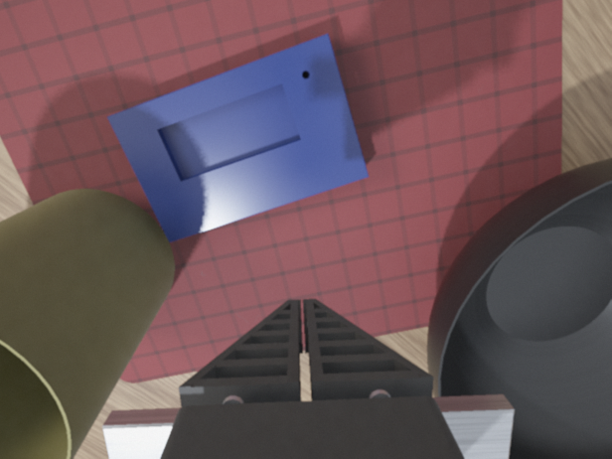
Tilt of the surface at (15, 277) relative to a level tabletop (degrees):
90°
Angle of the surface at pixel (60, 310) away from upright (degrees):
0°
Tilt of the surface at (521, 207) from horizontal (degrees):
80°
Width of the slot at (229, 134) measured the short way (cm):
3.4 centimetres
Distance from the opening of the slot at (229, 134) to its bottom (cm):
0.7 centimetres
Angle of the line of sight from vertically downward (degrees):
21°
